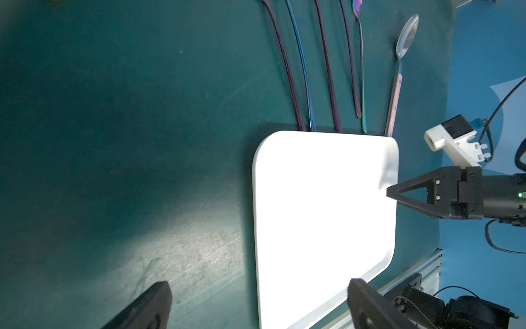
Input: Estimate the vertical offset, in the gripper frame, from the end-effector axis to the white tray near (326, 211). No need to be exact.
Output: 7 centimetres down
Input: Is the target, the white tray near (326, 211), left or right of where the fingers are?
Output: right
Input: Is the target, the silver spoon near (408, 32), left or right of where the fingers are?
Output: right
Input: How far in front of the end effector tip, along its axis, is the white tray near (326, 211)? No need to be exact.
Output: about 13 centimetres
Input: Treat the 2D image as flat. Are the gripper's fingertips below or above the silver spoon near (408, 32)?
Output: below
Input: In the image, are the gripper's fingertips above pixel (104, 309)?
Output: yes
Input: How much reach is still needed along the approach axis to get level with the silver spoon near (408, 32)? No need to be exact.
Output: about 32 centimetres
